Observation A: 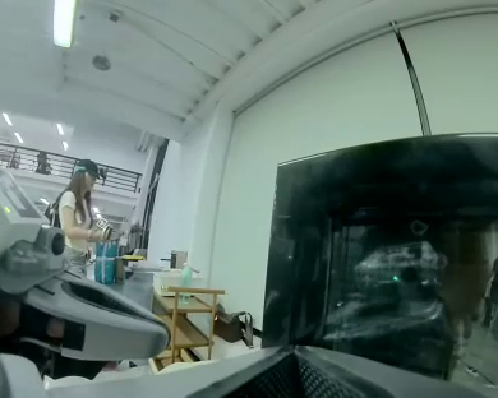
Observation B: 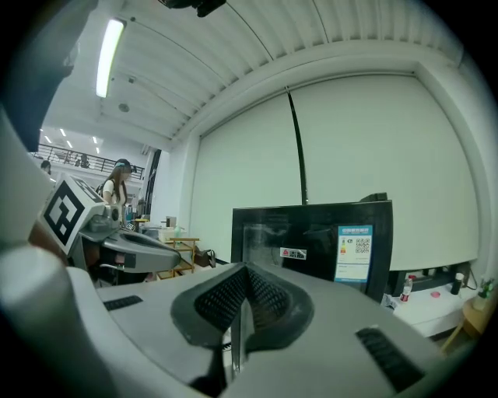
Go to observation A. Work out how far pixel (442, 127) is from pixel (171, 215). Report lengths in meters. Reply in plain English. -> Estimated: 2.64 metres.
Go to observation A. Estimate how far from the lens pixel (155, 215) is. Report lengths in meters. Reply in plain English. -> The depth is 3.31 metres.
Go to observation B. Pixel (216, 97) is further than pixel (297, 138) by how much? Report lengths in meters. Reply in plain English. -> I'd say 0.44 metres.
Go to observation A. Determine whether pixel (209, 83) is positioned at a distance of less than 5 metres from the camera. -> yes
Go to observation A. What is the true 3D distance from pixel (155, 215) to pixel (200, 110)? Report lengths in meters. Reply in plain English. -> About 1.88 metres.
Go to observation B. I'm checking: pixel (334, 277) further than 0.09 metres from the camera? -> yes
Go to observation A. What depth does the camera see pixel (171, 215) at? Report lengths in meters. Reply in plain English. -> 2.45 metres from the camera.
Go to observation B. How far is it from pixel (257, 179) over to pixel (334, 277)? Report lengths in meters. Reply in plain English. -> Estimated: 1.06 metres.
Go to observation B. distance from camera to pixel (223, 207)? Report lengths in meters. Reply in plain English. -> It's 1.40 metres away.
